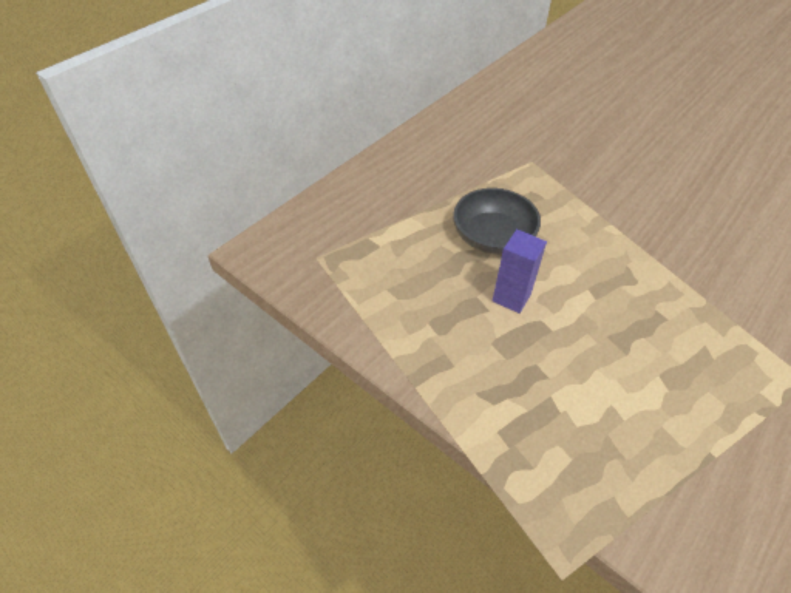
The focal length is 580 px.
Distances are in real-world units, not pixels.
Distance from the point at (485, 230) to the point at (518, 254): 135 mm
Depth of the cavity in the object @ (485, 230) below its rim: 23 mm
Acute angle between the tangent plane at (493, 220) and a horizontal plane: 1 degree
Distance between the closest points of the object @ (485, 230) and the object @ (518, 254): 27 mm
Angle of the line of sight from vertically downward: 39 degrees
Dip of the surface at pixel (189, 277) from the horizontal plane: 90 degrees
